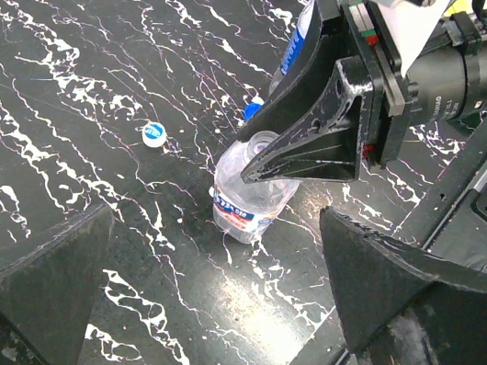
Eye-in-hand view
**To get the bottle located at (x=244, y=207) over to the white cap located at (x=154, y=131), would it have to move closer to the camera or farther from the camera?**
Farther

**If the fingers spread to 1.7 centimetres, is the white cap located at (x=154, y=131) narrow enough for them? Write 1 for yes and 0 for no.**
0

**Getting the bottle located at (x=244, y=207) to the white cap located at (x=154, y=131) means moving it which way on screen, right or left?**
Left

**Is the white cap located at (x=154, y=131) located up or down from the bottle located at (x=244, y=207), as seen in the picture?**
Up

